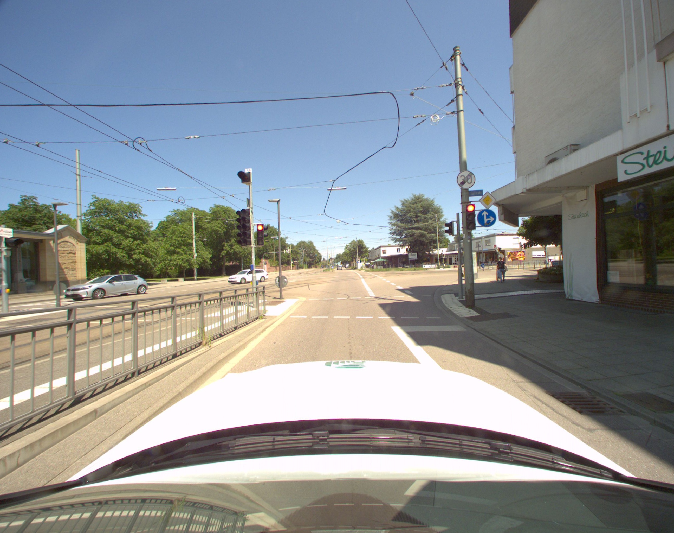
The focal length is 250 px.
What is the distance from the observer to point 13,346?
5482mm

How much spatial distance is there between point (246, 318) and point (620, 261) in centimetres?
993

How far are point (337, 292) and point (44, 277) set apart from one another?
2236cm

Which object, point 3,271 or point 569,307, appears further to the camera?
point 3,271

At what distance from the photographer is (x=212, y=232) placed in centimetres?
4625

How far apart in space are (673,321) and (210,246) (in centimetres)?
5379

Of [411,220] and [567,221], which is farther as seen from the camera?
[411,220]

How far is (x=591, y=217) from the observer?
23.2 feet

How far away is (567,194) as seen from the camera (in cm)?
782

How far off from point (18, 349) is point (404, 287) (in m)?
15.3

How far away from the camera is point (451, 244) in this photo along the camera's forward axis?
7741cm

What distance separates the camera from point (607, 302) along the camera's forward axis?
6.76 m

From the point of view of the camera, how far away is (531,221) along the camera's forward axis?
46.8ft

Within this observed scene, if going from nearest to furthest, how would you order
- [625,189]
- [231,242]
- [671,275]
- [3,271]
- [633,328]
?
[633,328]
[671,275]
[625,189]
[3,271]
[231,242]

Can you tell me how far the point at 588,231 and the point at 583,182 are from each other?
1384 mm

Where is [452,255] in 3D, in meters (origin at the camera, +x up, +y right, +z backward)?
(2.55, 30.98, -70.70)

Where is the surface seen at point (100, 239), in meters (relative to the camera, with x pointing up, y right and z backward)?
(2.50, -23.76, -24.86)

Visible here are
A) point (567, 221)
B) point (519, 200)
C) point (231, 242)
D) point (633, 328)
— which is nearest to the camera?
point (633, 328)

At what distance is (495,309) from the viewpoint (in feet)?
25.2

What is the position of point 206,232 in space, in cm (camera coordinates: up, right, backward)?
(692, -2918, -5459)

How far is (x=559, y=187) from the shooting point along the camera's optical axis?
23.5 feet

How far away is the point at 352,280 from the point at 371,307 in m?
15.1

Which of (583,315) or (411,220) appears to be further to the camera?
(411,220)
